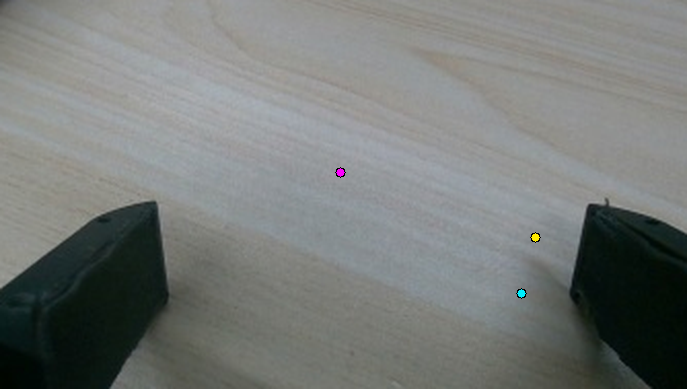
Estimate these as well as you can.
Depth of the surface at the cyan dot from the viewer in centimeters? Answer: approx. 10.1cm
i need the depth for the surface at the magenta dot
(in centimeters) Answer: approx. 11.4cm
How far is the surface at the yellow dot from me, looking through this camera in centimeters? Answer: approx. 10.7cm
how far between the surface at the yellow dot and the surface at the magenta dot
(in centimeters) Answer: approx. 4.9cm
